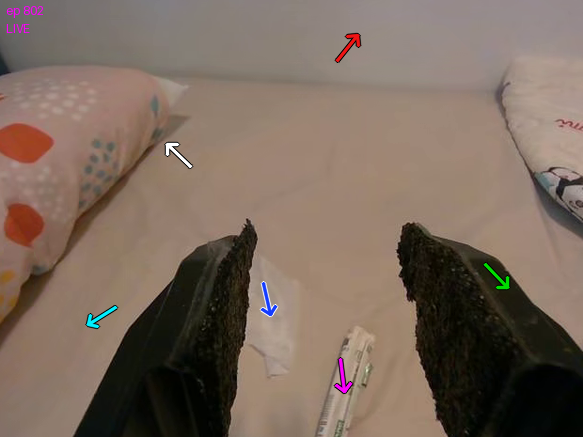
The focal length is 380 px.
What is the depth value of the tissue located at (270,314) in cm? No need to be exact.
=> Around 45 centimetres.
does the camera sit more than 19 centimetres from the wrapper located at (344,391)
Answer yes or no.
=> Yes.
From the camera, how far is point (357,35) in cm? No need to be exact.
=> Around 85 centimetres.
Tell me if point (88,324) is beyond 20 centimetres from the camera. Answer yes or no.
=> Yes.
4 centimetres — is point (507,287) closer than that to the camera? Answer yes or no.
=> No.
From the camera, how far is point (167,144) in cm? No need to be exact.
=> Around 75 centimetres.
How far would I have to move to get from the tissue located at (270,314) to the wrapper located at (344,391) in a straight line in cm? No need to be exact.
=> Around 12 centimetres.
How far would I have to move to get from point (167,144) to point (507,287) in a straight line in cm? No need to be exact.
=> Around 75 centimetres.
